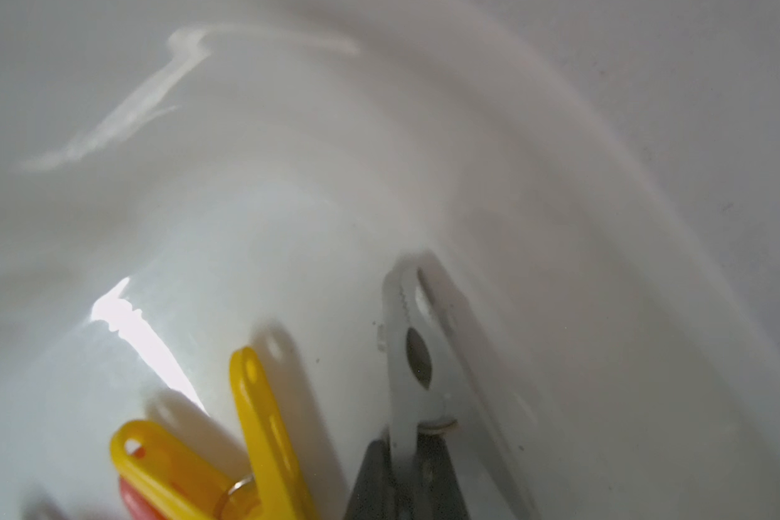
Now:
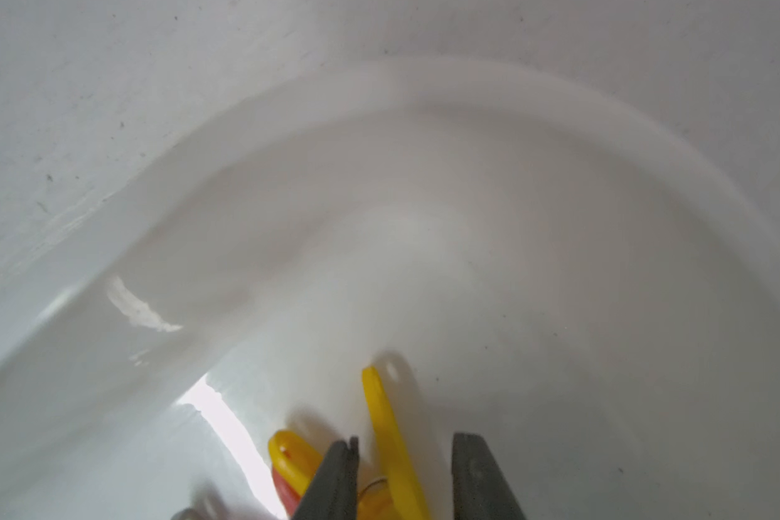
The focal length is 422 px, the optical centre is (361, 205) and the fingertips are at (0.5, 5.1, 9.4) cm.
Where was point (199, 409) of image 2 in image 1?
[24, 407]
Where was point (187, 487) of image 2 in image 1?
[14, 500]
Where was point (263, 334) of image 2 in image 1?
[99, 314]
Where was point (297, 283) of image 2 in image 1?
[143, 253]
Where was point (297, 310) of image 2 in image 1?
[144, 285]
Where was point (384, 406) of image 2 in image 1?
[258, 392]
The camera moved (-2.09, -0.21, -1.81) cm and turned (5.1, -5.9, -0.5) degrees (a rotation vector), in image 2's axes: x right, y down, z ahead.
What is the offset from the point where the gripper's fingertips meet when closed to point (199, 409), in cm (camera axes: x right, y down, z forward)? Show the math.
Match in image 1: (24, 407)
Lens distortion: small
Corrected for the turn = (24, 407) rotated by (-5.1, 5.9, 0.5) degrees = (75, 435)
Disparity in x = 75 - 199 = -124 px
Pixels from centre = 75 - 361 = -286 px
Depth = (focal length * move right - pixels from centre * move ahead) / disparity = (422 * (-2.09) - (-286) * (-1.81)) / (-124) = (-881.98 - 517.66) / (-124) = -1399.64 / (-124) = 11.3 cm
Right of the camera ≈ -4.4 cm
Down from the camera ≈ 5.1 cm
Offset = (right, down, depth) - fingertips = (-4.4, 5.1, 11.3) - (0.5, 5.1, 9.4) = (-4.9, 0.0, 1.9) cm
Between the fingers? no
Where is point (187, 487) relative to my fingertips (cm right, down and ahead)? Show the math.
Match in image 1: (14, 500)
Lens distortion: small
Corrected for the turn = (14, 500) rotated by (-5.1, 5.9, 0.5) degrees = (59, 531)
Disparity in x = 59 - 187 = -128 px
Pixels from centre = 59 - 361 = -302 px
Depth = (focal length * move right - pixels from centre * move ahead) / disparity = (422 * (-2.09) - (-302) * (-1.81)) / (-128) = (-881.98 - 546.62) / (-128) = -1428.6 / (-128) = 11.2 cm
Right of the camera ≈ -4.7 cm
Down from the camera ≈ 7.0 cm
Offset = (right, down, depth) - fingertips = (-4.7, 7.0, 11.2) - (0.5, 5.1, 9.4) = (-5.2, 1.9, 1.8) cm
Between the fingers? no
